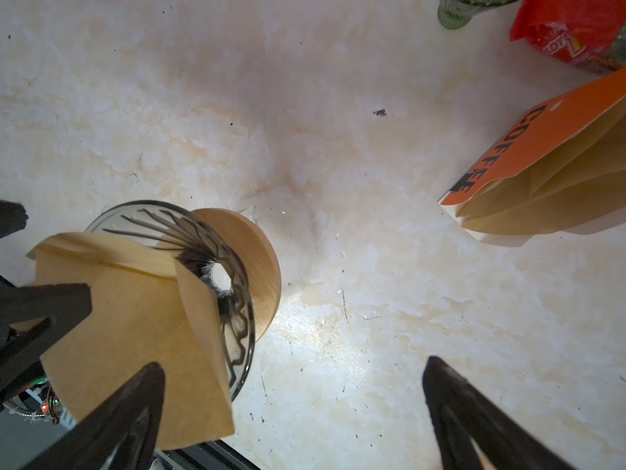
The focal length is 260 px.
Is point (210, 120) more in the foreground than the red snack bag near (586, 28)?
No
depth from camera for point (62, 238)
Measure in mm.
118 mm
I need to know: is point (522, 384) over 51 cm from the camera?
No
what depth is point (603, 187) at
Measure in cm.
17.6 cm
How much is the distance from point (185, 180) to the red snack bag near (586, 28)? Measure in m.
0.381 m
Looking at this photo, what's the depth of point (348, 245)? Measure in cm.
28.8 cm
